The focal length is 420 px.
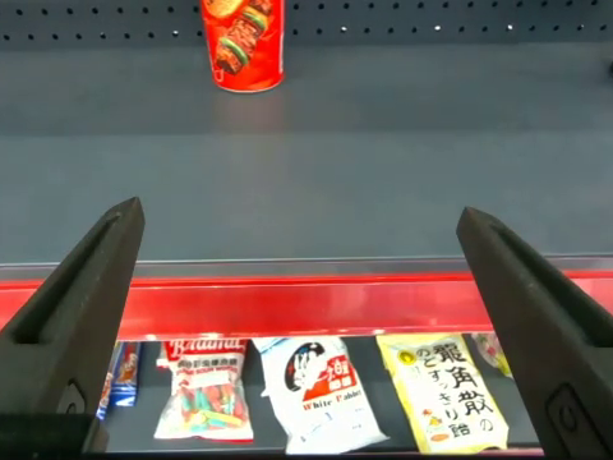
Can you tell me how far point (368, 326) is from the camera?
24.8 cm

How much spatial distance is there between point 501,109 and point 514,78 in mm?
62

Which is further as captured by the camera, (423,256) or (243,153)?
(243,153)

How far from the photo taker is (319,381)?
1.833 feet

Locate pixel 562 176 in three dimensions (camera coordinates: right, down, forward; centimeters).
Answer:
(17.8, -3.7, 30.6)

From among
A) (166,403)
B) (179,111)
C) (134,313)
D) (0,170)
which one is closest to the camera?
(134,313)

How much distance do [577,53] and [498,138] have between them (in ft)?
0.658

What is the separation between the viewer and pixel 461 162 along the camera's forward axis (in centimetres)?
31.1

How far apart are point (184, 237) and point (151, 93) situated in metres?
0.180

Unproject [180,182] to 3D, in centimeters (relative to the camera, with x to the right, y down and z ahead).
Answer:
(-8.7, -3.3, 28.1)

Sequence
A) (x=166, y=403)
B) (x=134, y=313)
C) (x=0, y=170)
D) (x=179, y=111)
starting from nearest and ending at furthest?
(x=134, y=313), (x=0, y=170), (x=179, y=111), (x=166, y=403)

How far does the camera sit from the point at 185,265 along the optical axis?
0.231m

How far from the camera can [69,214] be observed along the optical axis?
0.256 m

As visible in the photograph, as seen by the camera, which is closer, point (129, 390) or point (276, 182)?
point (276, 182)

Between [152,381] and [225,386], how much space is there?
112 mm

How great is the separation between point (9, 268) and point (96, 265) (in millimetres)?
175

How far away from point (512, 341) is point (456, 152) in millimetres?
240

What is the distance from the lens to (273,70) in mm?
365

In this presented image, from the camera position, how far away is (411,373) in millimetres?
607

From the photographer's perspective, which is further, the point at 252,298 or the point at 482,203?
the point at 482,203

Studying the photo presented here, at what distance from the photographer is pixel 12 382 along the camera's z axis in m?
0.065

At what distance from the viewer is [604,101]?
381 mm

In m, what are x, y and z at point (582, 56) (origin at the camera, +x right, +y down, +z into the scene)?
(0.274, -0.173, 0.439)
